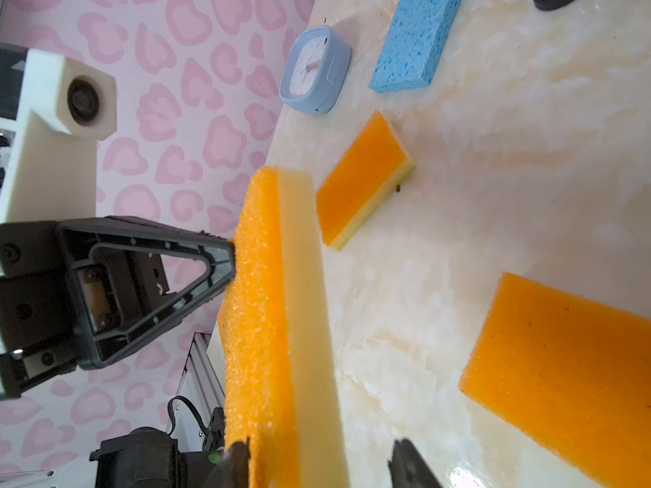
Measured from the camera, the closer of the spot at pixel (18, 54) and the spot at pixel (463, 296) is the spot at pixel (18, 54).
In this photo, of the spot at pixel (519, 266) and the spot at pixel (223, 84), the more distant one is the spot at pixel (223, 84).
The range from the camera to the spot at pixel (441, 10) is 302 mm.
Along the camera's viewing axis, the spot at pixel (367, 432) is 262 mm out.
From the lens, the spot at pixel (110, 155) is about 555 mm away.
